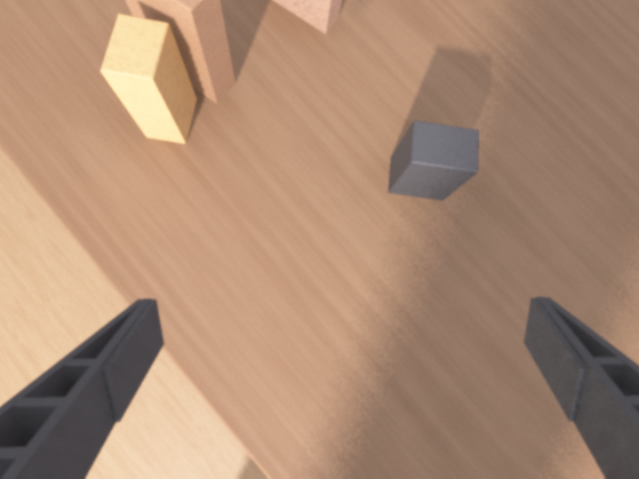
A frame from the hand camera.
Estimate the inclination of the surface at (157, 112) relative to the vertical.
0 degrees
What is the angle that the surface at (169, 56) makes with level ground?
90 degrees
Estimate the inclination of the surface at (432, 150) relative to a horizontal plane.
0 degrees
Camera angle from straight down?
12 degrees
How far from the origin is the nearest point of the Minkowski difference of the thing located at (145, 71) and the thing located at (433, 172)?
0.143 m
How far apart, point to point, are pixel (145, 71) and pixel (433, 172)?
0.168 m
